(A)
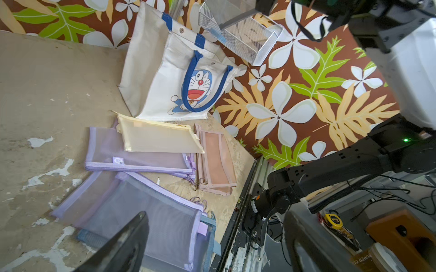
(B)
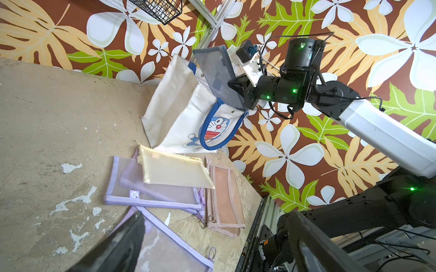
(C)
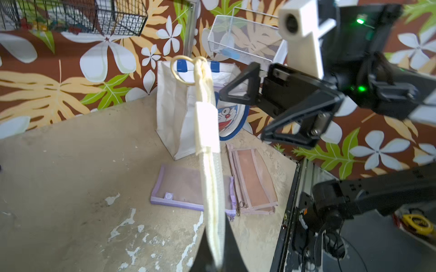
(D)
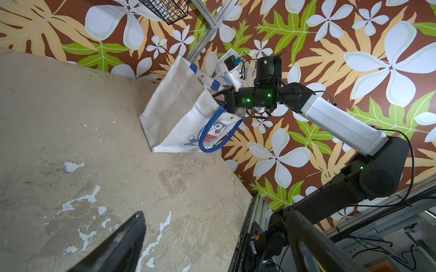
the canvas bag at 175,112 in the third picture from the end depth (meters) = 0.433
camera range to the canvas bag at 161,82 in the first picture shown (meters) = 0.387
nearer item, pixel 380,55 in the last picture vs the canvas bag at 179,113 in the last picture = canvas bag at 179,113 in the last picture
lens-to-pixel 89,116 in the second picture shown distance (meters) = 0.397
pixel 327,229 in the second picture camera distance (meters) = 0.360
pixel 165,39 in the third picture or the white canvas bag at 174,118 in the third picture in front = white canvas bag at 174,118 in the third picture
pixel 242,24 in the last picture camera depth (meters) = 0.723
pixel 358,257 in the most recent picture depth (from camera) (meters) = 0.628
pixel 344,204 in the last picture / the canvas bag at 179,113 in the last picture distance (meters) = 0.474
